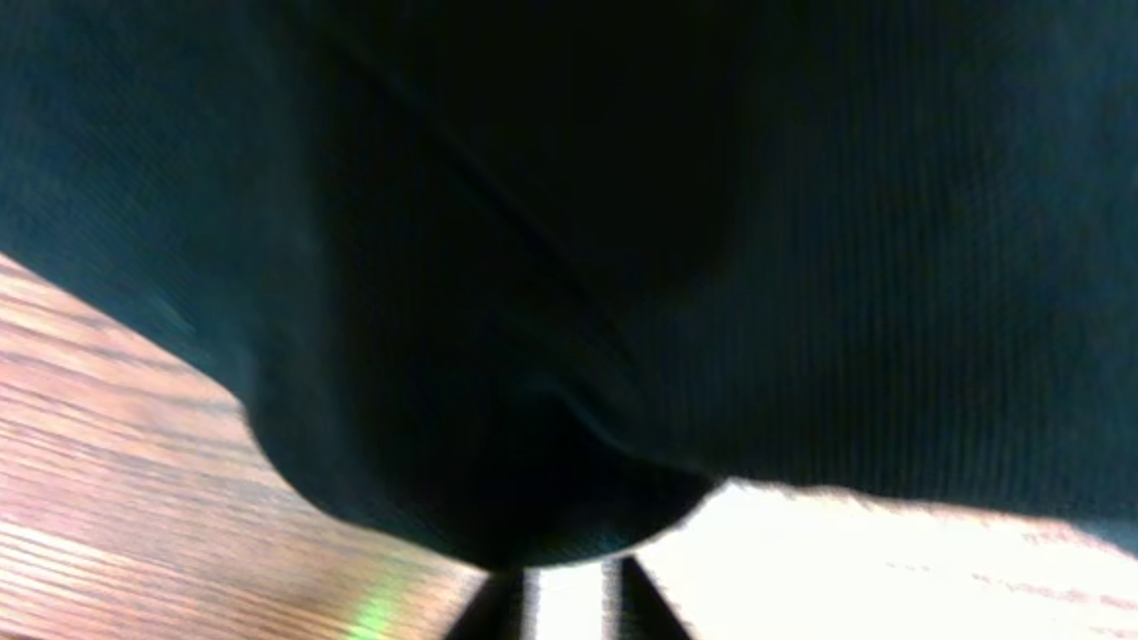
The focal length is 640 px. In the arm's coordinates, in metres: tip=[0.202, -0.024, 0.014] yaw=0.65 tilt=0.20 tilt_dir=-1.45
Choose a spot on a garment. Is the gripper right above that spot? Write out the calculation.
Garment: at (586, 339)
Spot straight below the gripper: (584, 451)
Offset right in the image ≈ 0.000 m
Offset up in the image ≈ 0.028 m
Image right, in the arm's axes = (cos(yaw), sin(yaw)) = (cos(0.65), sin(0.65)) = (0.796, 0.605)
Image up, in the arm's axes = (-sin(yaw), cos(yaw)) = (-0.605, 0.796)
Move = offset right × image right + offset up × image up = 0.000 × (0.796, 0.605) + 0.028 × (-0.605, 0.796) = (-0.017, 0.022) m
New position = tip + move = (0.202, -0.024) + (-0.017, 0.022) = (0.185, -0.002) m
Distance to move = √((-0.017)² + 0.022²) = 0.028 m
Lined up (within 0.02 m)? 0.028 ≥ 0.02, so no
